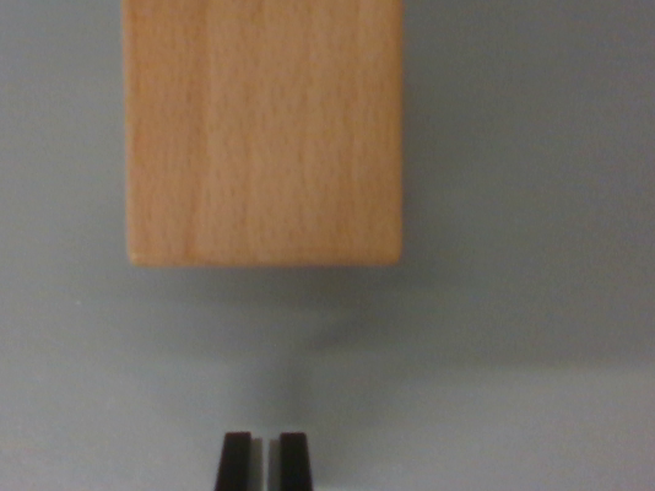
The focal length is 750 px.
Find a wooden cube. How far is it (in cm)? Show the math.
Location: (264, 88)
Endpoints: (126, 126), (400, 124)
Span in the image = √((400 − 126)² + (126 − 124)²) = 274 px
Physical span ≈ 4.3 cm
Depth = focal length × physical span / span in the image = 750 × 4.3 / 274 = 11.8 cm
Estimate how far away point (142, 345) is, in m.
0.163
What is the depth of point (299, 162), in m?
0.118
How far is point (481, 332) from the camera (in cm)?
16.2
